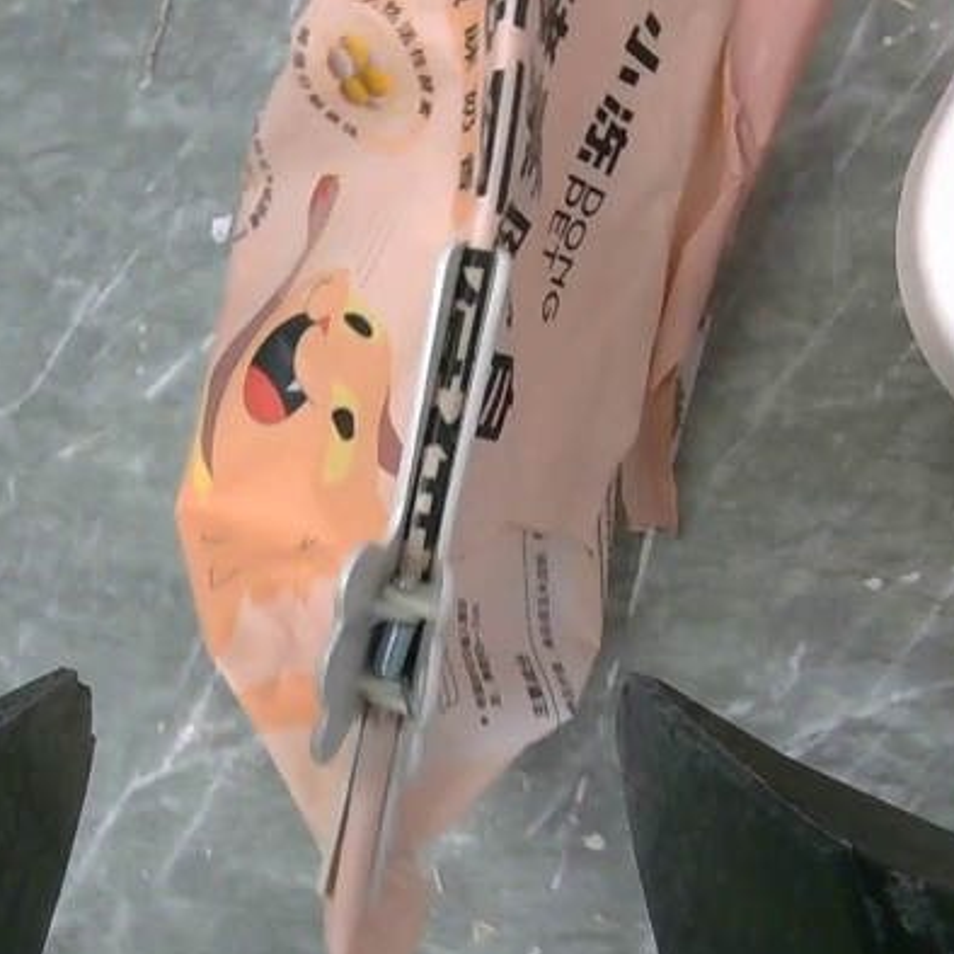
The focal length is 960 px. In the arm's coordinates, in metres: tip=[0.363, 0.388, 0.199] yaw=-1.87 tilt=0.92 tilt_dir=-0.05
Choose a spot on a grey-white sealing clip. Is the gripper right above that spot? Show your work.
Grey-white sealing clip: pixel (420, 519)
Spot straight below the gripper: (418, 671)
Gap right in the image ~ 0.000 m
Gap up in the image ~ 0.029 m
Image right, in the arm's axes = (cos(yaw), sin(yaw)) = (cos(-1.87), sin(-1.87)) = (-0.295, -0.956)
Image up, in the arm's axes = (-sin(yaw), cos(yaw)) = (0.956, -0.295)
Move = gap right * image right + gap up * image up = 0.000 * (-0.295, -0.956) + 0.029 * (0.956, -0.295) = (0.028, -0.009) m
New position = tip + move = (0.363, 0.388) + (0.028, -0.009) = (0.391, 0.379) m
Distance to move = sqrt(0.028**2 + (-0.009)**2) = 0.029 m
Lined up (within 0.02 m)? 0.029 >= 0.02, so no
